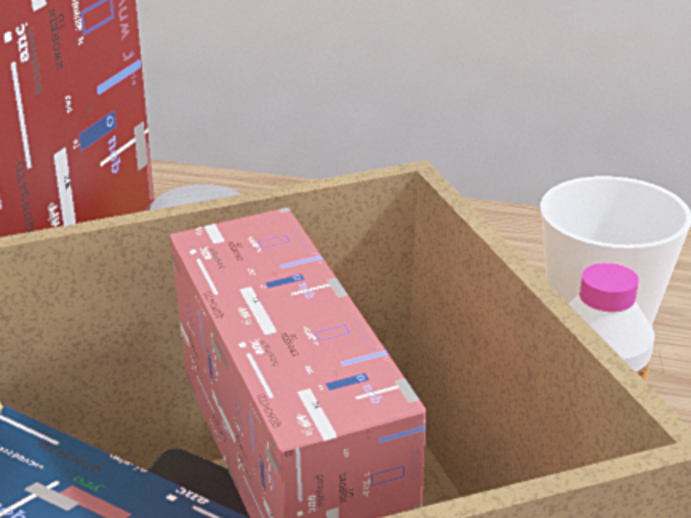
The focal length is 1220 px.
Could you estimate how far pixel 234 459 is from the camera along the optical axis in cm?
56.3

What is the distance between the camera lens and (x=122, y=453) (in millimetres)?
678

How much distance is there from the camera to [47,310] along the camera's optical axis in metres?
0.61

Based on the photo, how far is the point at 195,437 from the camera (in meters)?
0.69

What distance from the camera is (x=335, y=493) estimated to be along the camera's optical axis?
0.49 meters

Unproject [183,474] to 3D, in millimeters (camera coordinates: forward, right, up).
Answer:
(632, -85, -113)

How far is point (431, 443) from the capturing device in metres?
0.71

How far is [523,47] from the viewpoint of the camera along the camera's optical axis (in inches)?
42.47

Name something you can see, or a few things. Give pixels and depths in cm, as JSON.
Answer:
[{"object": "box", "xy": [293, 381], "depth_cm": 49.8}, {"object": "cup", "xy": [613, 223], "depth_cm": 83.2}]

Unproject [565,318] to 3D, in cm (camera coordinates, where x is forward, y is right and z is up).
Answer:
(53.7, 9.5, -2.6)

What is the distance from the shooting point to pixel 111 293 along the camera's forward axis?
0.62 meters
